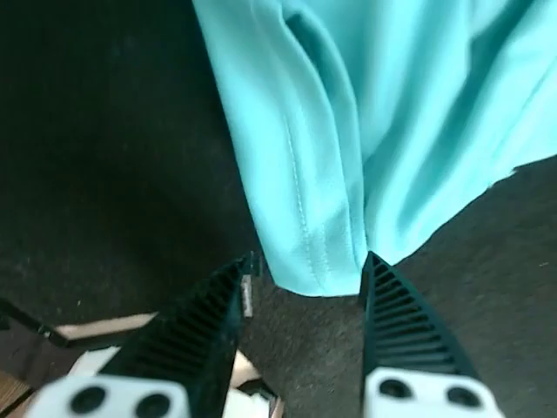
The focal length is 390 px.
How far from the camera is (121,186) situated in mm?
158

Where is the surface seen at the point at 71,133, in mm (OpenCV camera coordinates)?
(-81, -29, 149)

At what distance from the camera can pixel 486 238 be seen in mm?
167

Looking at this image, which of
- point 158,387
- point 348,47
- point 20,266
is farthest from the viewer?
point 20,266

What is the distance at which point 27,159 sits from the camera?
6.05 inches

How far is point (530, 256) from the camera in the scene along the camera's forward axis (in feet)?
0.561

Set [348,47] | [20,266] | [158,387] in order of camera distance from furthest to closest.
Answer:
[20,266], [348,47], [158,387]

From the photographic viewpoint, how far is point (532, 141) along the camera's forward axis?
145 millimetres

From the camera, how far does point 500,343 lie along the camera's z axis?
0.193 meters

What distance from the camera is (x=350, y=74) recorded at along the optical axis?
13.5 centimetres

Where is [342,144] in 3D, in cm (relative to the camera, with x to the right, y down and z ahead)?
(1.9, -2.3, 13.8)

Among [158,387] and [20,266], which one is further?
[20,266]

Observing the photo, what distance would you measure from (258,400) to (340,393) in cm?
4.4

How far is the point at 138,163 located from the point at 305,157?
0.220ft

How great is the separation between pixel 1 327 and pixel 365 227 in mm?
176

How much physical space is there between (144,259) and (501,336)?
0.564 feet

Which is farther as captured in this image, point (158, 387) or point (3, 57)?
point (3, 57)

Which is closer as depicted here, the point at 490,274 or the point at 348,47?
the point at 348,47

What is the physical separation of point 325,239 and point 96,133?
9.6 centimetres

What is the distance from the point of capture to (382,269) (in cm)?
11.9

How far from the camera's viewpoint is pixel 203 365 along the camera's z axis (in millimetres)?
85

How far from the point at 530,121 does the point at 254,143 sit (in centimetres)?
9.8

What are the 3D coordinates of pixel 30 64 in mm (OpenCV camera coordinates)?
(-91, -51, 139)
